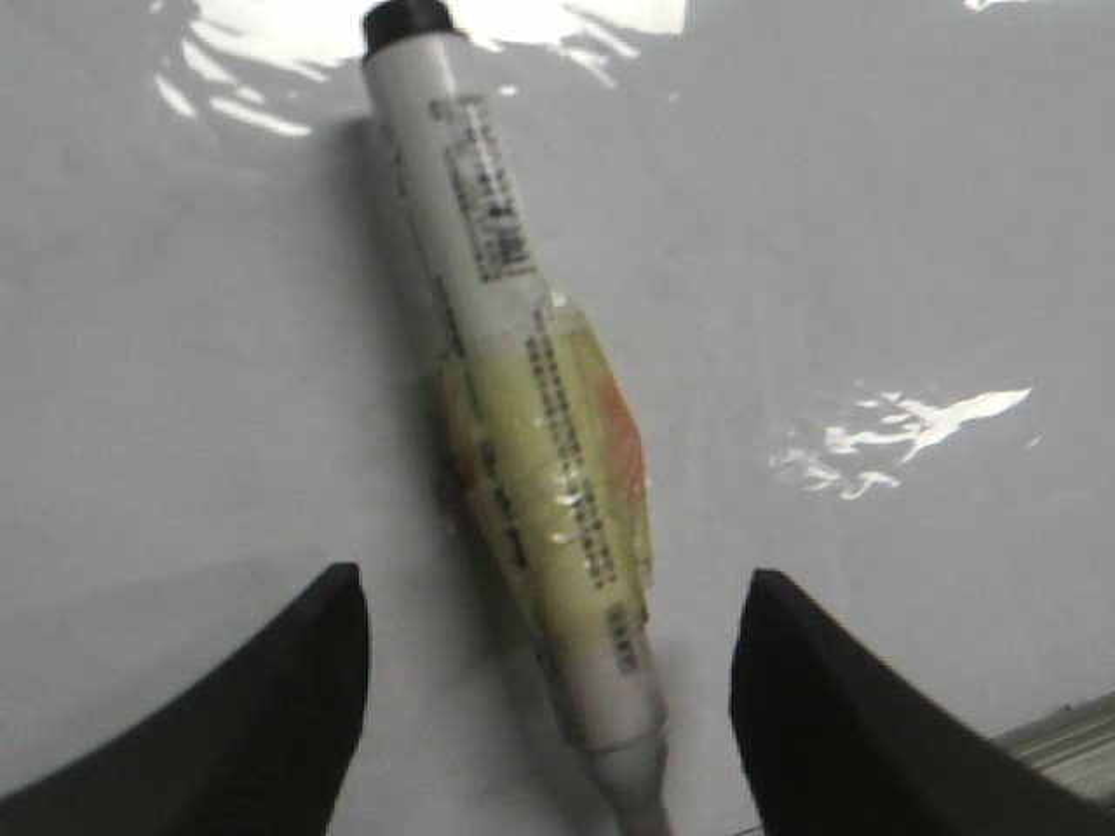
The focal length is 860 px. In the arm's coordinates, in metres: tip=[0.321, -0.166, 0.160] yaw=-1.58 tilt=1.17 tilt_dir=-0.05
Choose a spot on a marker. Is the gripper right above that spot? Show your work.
Marker: at (506, 349)
Where the gripper would land: (555, 627)
Offset right in the image ≈ -0.010 m
Offset up in the image ≈ 0.020 m
Image right, in the arm's axes = (cos(yaw), sin(yaw)) = (cos(-1.58), sin(-1.58)) = (-0.009, -1.000)
Image up, in the arm's axes = (-sin(yaw), cos(yaw)) = (1.000, -0.009)
Move = offset right * image right + offset up * image up = -0.010 * (-0.009, -1.000) + 0.020 * (1.000, -0.009) = (0.020, 0.010) m
New position = tip + move = (0.321, -0.166) + (0.020, 0.010) = (0.341, -0.156) m
Distance to move = sqrt(0.020^2 + 0.010^2) = 0.022 m
Lined up (within 0.02 m)? 0.022 >= 0.02, so no
